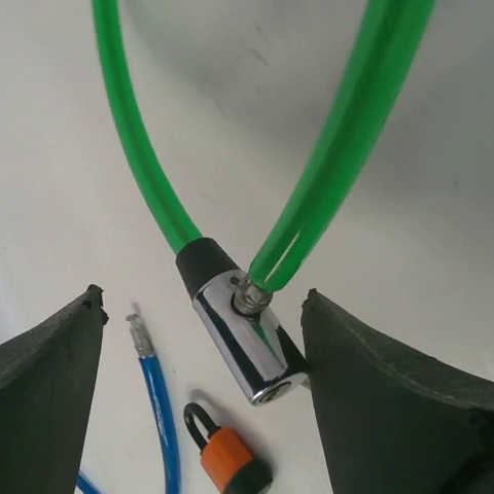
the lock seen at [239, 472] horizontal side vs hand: Right.
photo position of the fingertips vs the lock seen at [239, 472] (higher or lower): Higher.
